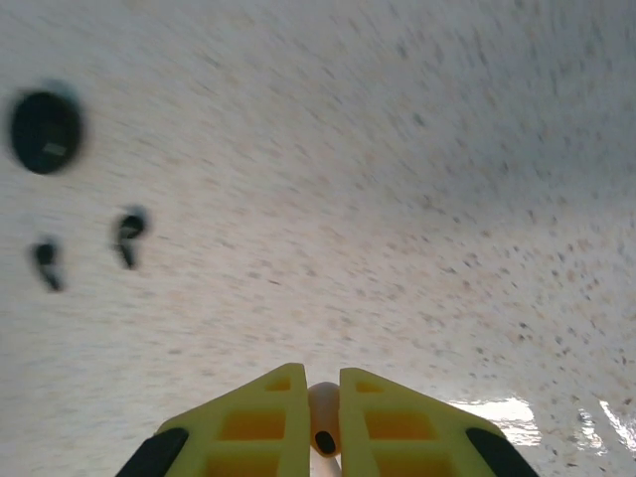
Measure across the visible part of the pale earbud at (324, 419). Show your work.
True size ~ 1.6 cm
Opposite edges: (323, 383), (325, 456)
Apparent size = sqrt((325 - 323)**2 + (456 - 383)**2) = 73 px
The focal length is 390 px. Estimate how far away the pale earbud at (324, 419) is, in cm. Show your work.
Depth = focal length * true size / apparent size = 390 * 1.6 / 73 = 8.5 cm
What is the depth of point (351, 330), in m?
0.190
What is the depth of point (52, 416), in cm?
26.2
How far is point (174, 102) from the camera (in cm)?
21.2
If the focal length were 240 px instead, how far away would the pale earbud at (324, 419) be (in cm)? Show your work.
Depth = focal length * true size / apparent size = 240 * 1.6 / 73 = 5.3 cm
